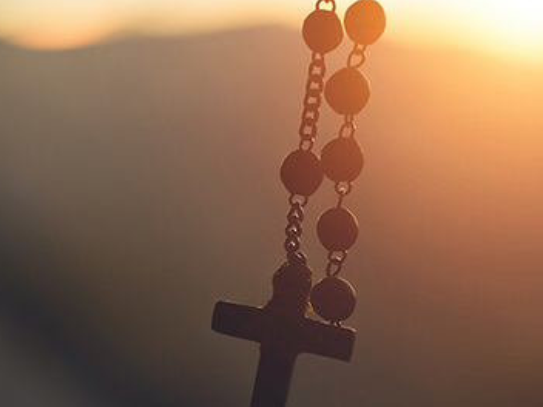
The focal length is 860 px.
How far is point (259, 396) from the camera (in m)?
0.160
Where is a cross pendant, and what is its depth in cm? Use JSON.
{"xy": [276, 361], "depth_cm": 15.9}
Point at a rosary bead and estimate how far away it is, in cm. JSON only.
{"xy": [333, 299], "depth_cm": 15.5}
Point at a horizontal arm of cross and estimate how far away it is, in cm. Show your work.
Location: (284, 330)
Edge pixels: (213, 315), (352, 346)
Apparent size = √((352 - 213)² + (346 - 315)²) = 142 px
Actual size ≈ 2.6 cm
Depth = focal length · actual size / apparent size = 860 · 2.6 / 142 = 15.7 cm
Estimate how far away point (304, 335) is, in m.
0.157
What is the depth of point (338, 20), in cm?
15.4
